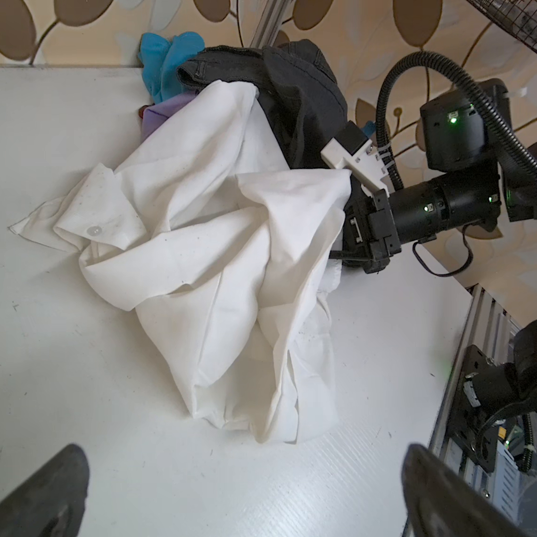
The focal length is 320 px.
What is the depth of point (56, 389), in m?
0.254
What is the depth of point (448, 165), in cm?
32.0
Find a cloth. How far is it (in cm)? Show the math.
Pixel: (202, 232)
Opposite edges: (154, 343), (332, 169)
Apparent span = √((332 − 154)² + (343 − 169)²) = 249 px
True span ≈ 21.5 cm
Depth = focal length × true span / apparent span = 320 × 21.5 / 249 = 27.6 cm
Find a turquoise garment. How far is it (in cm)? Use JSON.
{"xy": [164, 53], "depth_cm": 54.7}
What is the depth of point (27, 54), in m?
0.447
